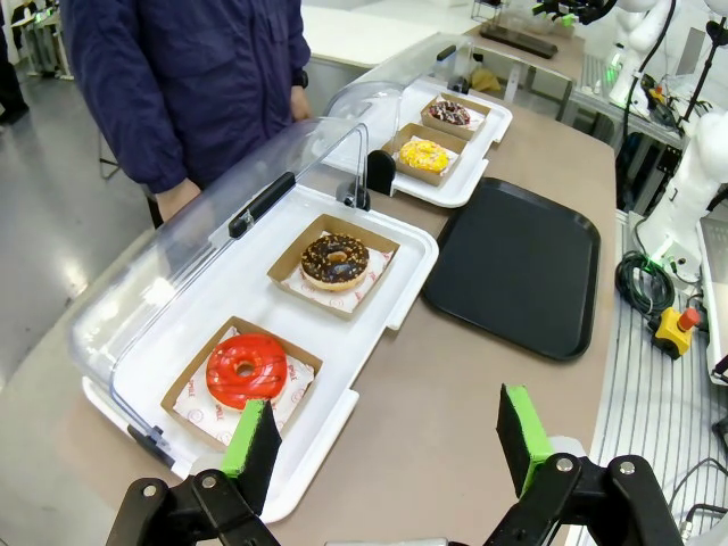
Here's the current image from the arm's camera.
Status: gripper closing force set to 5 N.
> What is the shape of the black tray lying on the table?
The black tray is rectangular with rounded corners.
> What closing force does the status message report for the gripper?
The status message reports a closing force of 5 N.
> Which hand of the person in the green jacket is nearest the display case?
The jacket is navy blue, not green.
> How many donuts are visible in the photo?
Four donuts.
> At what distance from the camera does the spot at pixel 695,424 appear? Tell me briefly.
571 millimeters.
